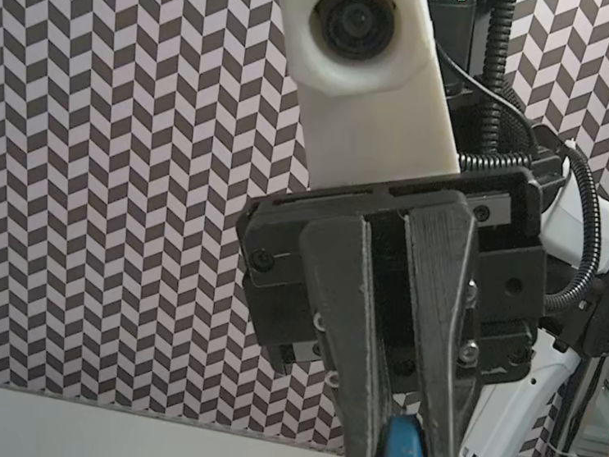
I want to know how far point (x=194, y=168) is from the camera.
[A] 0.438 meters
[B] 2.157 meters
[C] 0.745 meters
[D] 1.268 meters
[C]
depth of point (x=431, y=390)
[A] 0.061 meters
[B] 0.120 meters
[B]
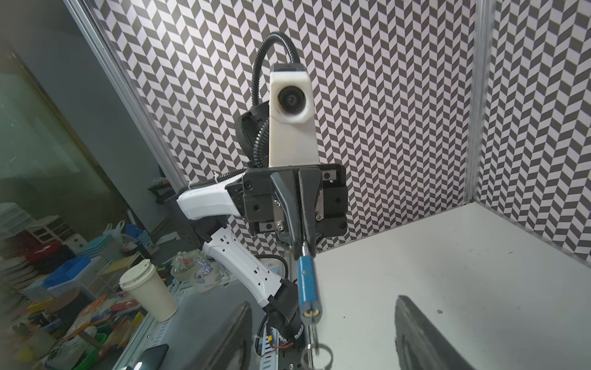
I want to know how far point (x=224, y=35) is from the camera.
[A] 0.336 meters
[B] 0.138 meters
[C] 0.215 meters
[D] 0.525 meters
[D]
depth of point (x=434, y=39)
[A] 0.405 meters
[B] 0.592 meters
[B]
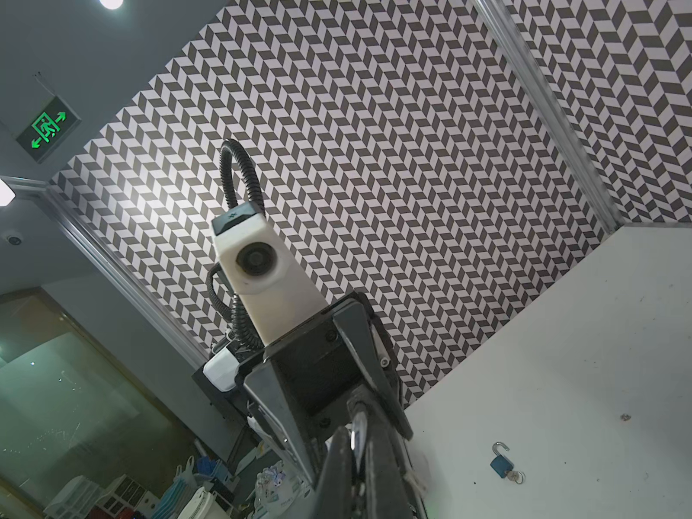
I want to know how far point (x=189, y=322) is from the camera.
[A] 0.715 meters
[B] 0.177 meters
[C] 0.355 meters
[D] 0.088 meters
[A]
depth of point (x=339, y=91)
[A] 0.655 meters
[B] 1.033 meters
[A]
